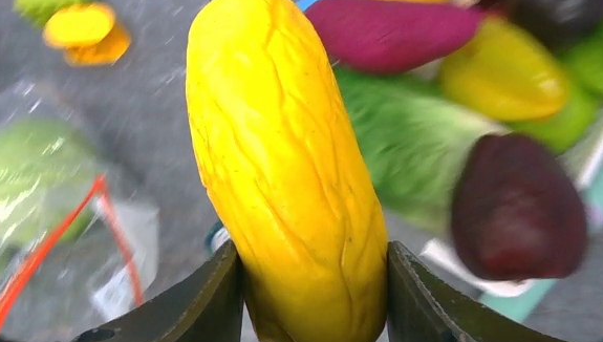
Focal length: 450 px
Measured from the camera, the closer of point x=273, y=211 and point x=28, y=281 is point x=273, y=211.
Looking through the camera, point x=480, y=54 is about 11.3in away.
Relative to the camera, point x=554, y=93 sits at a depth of 10.3in.
